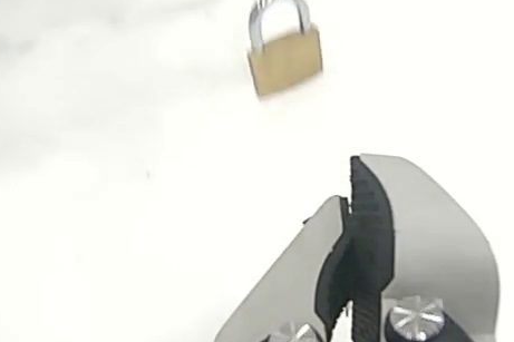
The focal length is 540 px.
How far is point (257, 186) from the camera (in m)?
0.285
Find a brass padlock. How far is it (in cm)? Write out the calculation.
Position in the image: (284, 60)
Endpoints: (250, 46), (317, 30)
Apparent size = sqrt((317 - 250)^2 + (46 - 30)^2) = 69 px
Real size ≈ 4.1 cm
Depth = focal length * real size / apparent size = 540 * 4.1 / 69 = 32.1 cm
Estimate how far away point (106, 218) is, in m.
0.278
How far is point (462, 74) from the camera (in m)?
0.329
